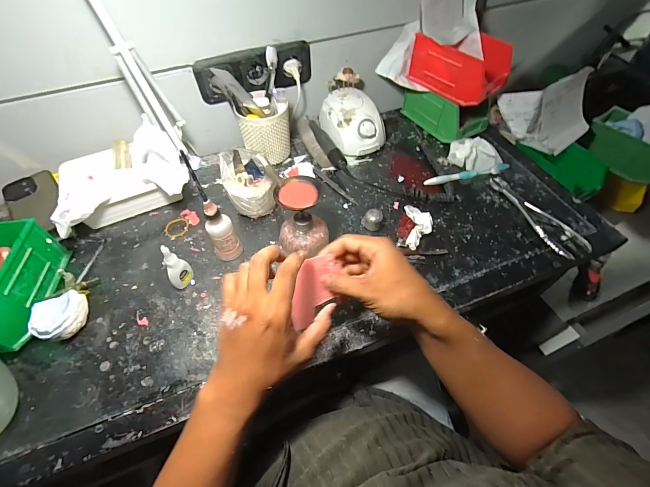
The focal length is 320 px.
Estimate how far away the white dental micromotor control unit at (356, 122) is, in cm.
66.3
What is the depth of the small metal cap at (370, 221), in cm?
53.7
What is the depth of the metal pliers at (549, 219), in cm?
55.4
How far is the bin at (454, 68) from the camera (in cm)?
61.7
